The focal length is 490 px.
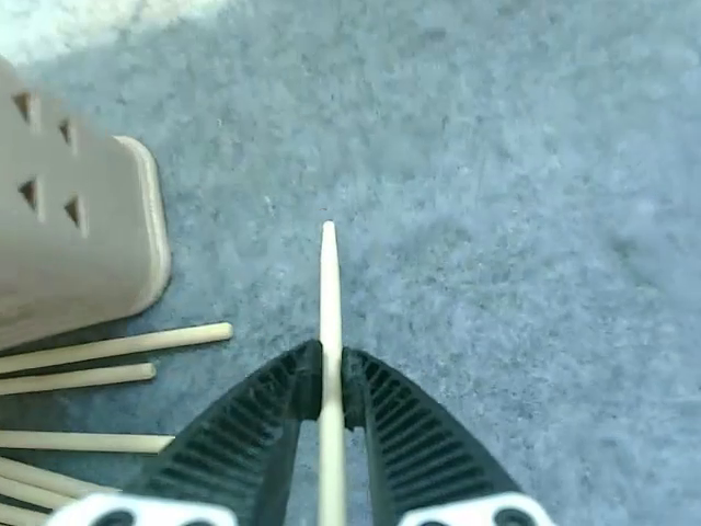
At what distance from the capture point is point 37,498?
0.17 meters

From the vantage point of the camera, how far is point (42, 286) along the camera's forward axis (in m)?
0.14

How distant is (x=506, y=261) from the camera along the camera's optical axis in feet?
0.54

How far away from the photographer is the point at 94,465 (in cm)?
17.3

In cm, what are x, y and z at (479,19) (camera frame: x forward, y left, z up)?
(18.5, -4.3, 9.1)

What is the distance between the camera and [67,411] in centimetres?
17.8

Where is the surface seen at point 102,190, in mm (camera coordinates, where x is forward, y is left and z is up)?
(159, 84, 24)

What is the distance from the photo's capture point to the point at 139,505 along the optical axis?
0.07 metres

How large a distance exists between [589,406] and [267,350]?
10.5 cm

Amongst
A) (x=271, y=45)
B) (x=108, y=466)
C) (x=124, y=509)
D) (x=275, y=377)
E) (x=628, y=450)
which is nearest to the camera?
(x=124, y=509)

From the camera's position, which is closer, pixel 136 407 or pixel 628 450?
pixel 628 450

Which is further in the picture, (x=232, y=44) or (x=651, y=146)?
(x=232, y=44)

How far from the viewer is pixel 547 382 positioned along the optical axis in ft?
0.51

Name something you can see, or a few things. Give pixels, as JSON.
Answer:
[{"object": "single chopstick", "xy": [329, 285]}]

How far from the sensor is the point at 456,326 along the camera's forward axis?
163mm

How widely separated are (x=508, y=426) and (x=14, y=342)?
178 millimetres

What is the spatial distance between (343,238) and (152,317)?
0.07 meters
